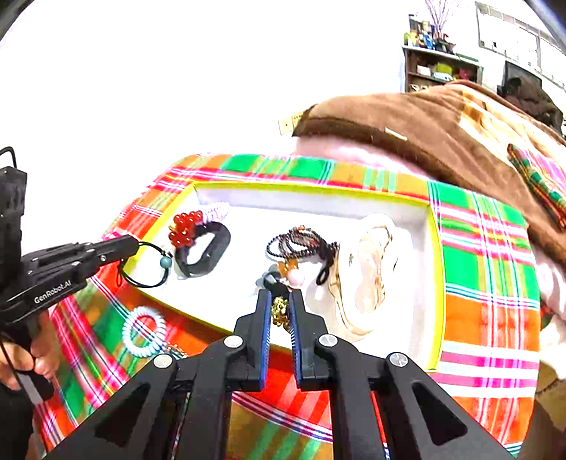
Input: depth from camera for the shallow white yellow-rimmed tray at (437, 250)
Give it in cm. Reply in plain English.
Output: In camera coordinates, the shallow white yellow-rimmed tray at (437, 250) has a depth of 15.0 cm.
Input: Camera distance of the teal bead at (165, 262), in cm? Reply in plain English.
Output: In this image, the depth of the teal bead at (165, 262) is roughly 21.2 cm.
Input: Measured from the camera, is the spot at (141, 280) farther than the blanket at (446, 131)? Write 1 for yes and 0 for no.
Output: 0
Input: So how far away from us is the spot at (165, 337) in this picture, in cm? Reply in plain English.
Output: From where the picture was taken, the spot at (165, 337) is about 16.9 cm away.
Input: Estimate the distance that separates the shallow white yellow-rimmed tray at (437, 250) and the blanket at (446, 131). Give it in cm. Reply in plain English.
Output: distance from the shallow white yellow-rimmed tray at (437, 250) to the blanket at (446, 131) is roughly 36.5 cm
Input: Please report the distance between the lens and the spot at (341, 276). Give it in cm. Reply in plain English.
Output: The spot at (341, 276) lies at roughly 14.1 cm from the camera.
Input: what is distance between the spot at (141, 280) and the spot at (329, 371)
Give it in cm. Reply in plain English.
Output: The Euclidean distance from the spot at (141, 280) to the spot at (329, 371) measures 22.2 cm.
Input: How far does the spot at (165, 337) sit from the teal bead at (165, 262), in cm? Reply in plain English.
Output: The distance from the teal bead at (165, 262) to the spot at (165, 337) is 7.8 cm.
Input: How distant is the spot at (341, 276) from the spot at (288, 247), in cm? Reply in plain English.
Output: The direct distance between the spot at (288, 247) and the spot at (341, 276) works out to 7.5 cm.
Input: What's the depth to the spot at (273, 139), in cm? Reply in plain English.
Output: The photo places the spot at (273, 139) at a depth of 109.6 cm.
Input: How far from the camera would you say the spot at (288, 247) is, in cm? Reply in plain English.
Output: The distance from the camera to the spot at (288, 247) is 20.8 cm.
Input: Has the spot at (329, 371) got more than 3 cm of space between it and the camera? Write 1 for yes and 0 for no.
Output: 1
